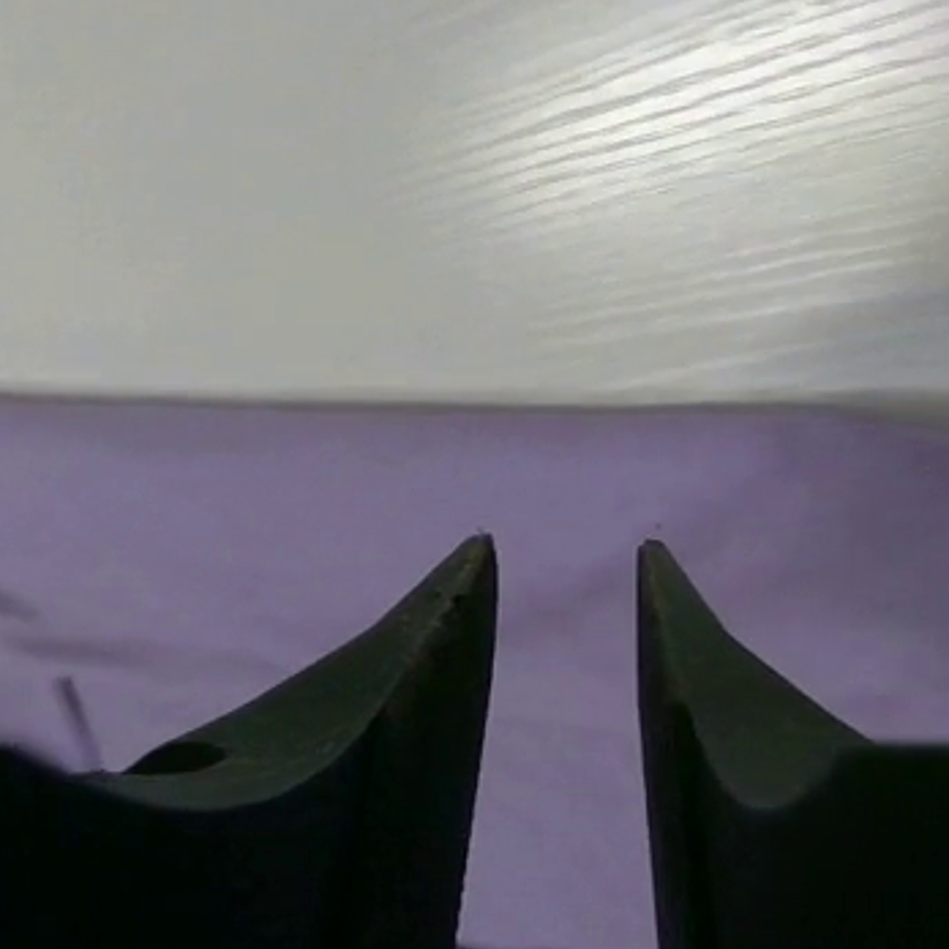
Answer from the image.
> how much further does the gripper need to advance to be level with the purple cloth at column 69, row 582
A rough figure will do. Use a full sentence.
Only counting the approach direction, the purple cloth at column 69, row 582 is forward of the fingertip plane by 9 cm.
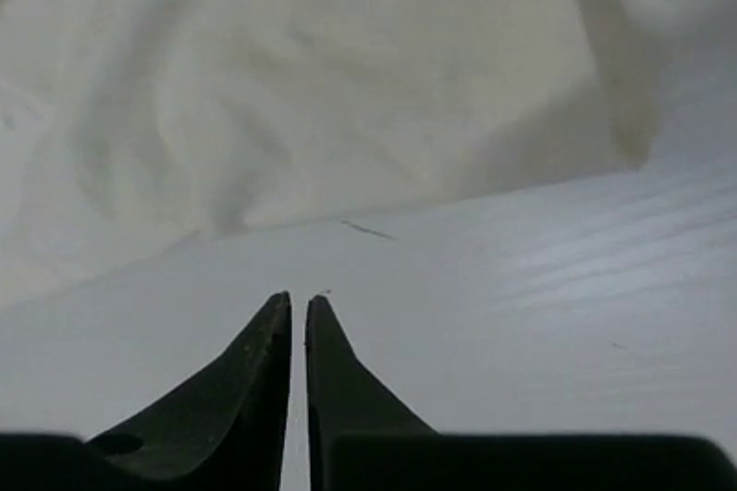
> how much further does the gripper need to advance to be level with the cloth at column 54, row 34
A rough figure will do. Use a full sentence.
Only counting the approach direction, the cloth at column 54, row 34 is forward of the fingertip plane by 13 cm.
